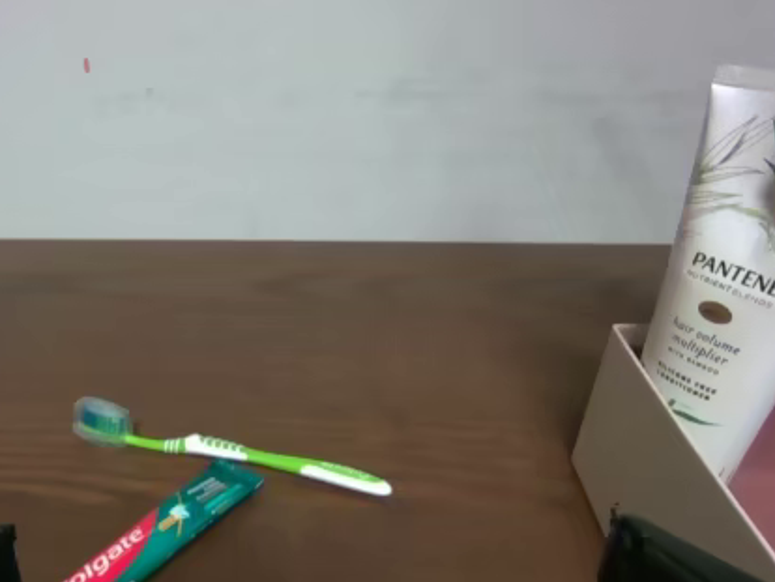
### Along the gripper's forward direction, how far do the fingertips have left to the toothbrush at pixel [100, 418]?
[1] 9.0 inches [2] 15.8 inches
[1]

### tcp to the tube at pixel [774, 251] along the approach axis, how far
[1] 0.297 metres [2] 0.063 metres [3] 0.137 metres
[3]

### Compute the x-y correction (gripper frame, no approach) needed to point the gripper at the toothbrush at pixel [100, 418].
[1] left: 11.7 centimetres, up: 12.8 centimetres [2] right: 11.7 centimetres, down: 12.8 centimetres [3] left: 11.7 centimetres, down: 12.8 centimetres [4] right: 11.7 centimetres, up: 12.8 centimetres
[3]

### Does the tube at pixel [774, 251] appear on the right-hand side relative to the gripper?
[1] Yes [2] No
[1]

